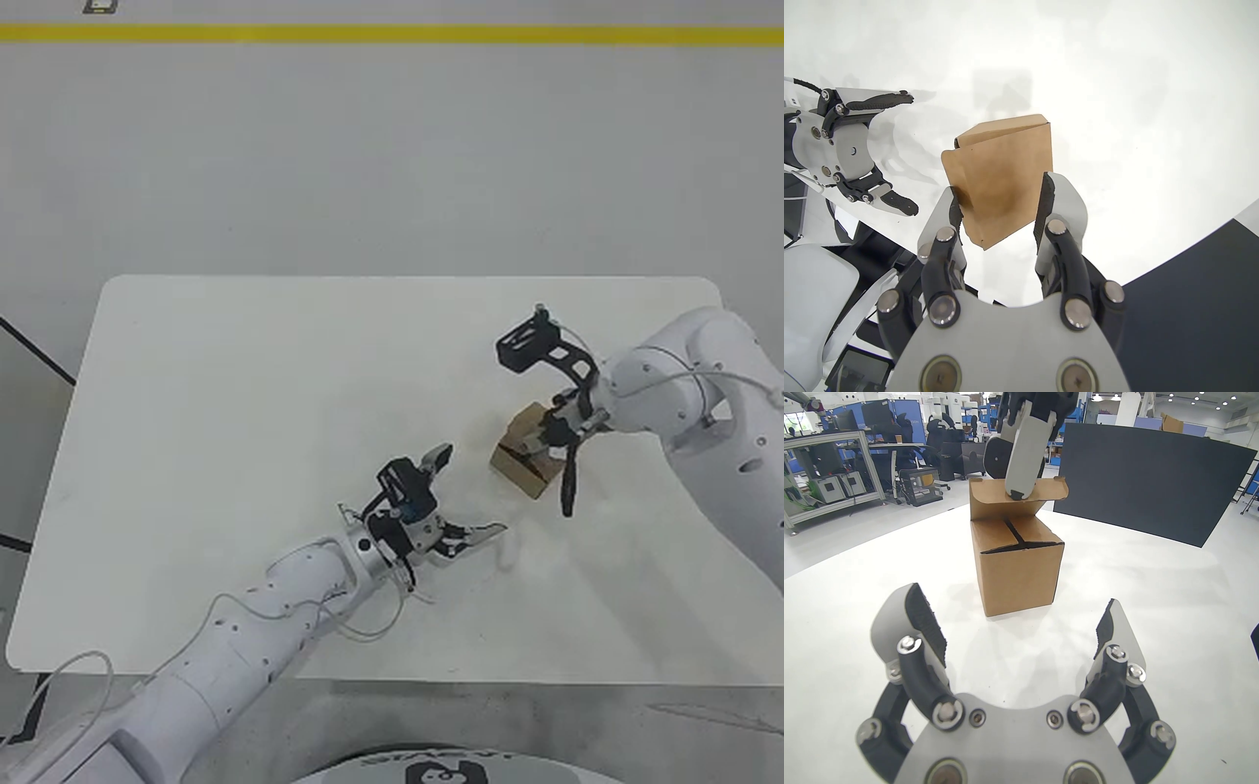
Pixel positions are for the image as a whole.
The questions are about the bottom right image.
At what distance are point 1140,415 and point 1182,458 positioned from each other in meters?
7.36

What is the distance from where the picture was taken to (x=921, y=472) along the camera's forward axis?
2531 mm

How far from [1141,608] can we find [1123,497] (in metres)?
0.84

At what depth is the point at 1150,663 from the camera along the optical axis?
0.557 ft

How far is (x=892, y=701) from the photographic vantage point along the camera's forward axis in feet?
0.22

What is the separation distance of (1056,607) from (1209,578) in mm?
272

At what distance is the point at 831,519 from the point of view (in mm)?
2178

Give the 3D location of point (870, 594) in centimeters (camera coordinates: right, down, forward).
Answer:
(-20.0, 0.9, 22.8)

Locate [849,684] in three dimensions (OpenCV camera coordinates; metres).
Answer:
(-0.149, 0.084, 0.141)

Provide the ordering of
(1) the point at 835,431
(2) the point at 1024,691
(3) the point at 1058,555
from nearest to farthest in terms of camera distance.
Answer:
(2) the point at 1024,691 → (3) the point at 1058,555 → (1) the point at 835,431

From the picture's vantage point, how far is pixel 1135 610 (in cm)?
22.3

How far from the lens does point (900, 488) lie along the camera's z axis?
2629 millimetres

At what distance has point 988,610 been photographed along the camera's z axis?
0.20m

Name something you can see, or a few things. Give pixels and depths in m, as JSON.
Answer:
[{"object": "carton", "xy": [1018, 570], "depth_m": 0.180}]

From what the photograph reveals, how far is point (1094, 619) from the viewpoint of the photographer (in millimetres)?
210

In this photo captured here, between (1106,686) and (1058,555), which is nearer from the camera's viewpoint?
(1106,686)

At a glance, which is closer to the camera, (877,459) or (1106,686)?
(1106,686)

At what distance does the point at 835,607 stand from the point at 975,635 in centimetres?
18.7
